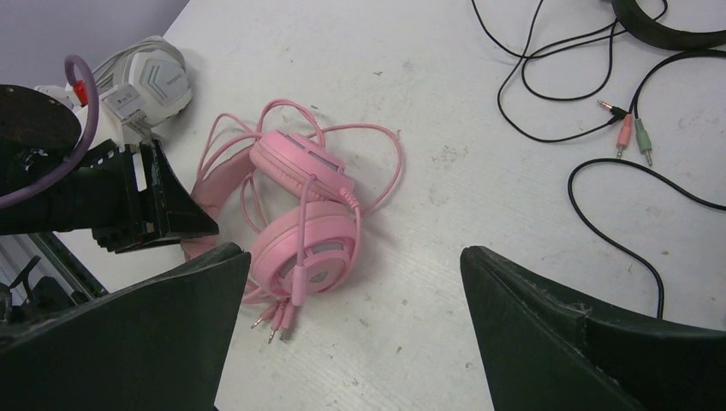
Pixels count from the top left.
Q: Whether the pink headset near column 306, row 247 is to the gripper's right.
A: No.
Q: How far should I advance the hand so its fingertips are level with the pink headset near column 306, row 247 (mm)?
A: About 88 mm.
